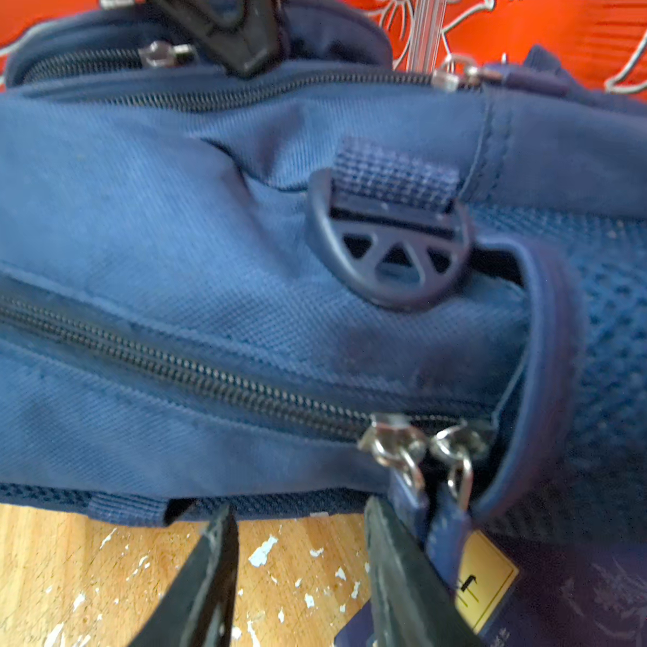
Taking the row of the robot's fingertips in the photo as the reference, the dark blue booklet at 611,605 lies below it.
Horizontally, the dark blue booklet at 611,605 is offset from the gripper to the right.
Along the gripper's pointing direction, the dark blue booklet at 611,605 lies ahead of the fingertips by 1.8 inches.
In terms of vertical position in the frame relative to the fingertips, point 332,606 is further down.
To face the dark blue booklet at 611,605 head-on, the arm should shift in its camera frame down.
